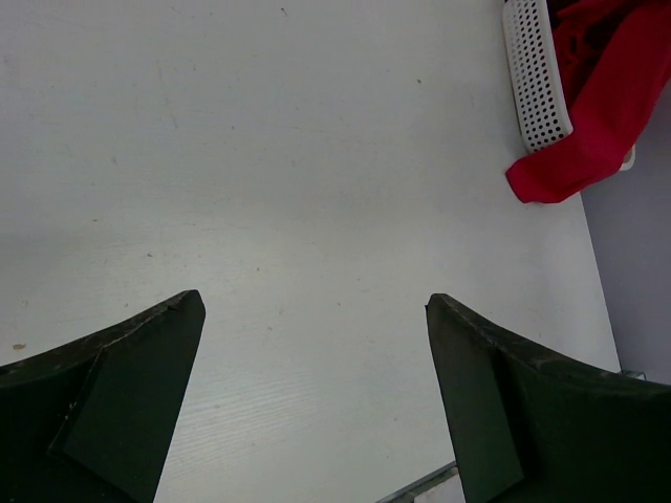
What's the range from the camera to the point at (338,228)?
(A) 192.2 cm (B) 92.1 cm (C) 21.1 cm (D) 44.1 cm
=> (D) 44.1 cm
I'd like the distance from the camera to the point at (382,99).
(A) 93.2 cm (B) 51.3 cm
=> (B) 51.3 cm
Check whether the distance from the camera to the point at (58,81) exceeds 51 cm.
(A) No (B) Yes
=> (A) No
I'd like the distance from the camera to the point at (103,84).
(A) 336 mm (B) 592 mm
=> (A) 336 mm
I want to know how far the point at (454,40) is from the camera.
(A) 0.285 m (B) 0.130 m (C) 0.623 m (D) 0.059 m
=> (C) 0.623 m
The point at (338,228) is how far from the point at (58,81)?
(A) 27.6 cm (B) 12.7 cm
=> (A) 27.6 cm
